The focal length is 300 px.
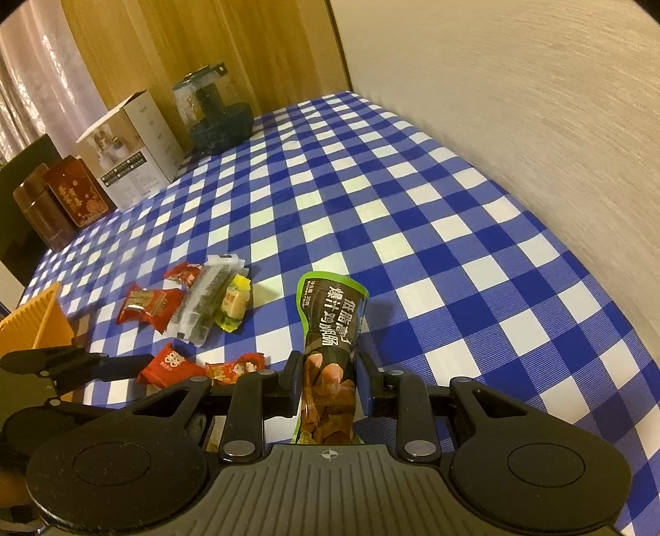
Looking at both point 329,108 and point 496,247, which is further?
point 329,108

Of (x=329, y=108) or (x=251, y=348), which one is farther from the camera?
(x=329, y=108)

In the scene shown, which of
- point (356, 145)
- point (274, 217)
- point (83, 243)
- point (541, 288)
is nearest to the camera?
point (541, 288)

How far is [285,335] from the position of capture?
0.223 meters

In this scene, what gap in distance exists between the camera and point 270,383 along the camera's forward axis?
0.318ft

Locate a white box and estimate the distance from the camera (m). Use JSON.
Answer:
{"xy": [132, 153], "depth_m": 0.427}

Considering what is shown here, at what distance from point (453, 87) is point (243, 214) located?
0.283 metres

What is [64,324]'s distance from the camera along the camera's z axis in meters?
0.287

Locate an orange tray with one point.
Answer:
(33, 326)

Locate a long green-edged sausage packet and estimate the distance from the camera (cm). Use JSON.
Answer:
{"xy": [330, 330], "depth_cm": 15.2}

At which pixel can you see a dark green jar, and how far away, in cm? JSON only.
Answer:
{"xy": [215, 116], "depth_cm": 45.9}

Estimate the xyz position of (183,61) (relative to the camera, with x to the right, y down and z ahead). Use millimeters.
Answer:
(-291, -448, 445)

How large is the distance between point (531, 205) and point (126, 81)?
0.721m

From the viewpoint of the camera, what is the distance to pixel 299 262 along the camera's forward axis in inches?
10.59

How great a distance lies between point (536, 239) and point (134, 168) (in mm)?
600

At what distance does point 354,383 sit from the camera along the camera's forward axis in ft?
0.442

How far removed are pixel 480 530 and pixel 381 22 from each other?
0.509 meters

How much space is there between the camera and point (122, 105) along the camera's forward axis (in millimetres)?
366

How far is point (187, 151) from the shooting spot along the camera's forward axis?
58.4 centimetres

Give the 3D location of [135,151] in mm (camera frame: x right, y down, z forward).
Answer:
(-339, -235, 427)

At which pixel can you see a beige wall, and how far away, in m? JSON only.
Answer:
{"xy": [536, 103], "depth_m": 0.168}

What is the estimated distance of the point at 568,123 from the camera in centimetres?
14.8
